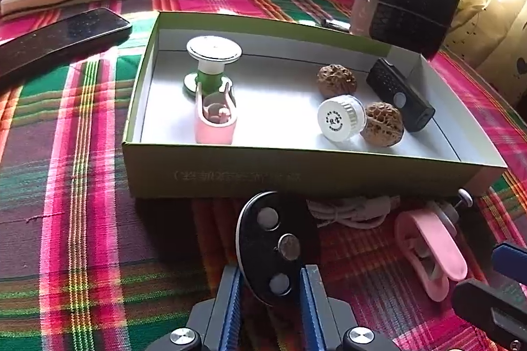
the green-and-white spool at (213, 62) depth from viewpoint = 6.7 in
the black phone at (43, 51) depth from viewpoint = 7.3 in
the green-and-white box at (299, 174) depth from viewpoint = 5.7 in
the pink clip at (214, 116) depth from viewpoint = 6.6 in
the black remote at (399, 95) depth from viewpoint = 8.9 in
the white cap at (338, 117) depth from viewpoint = 7.2 in
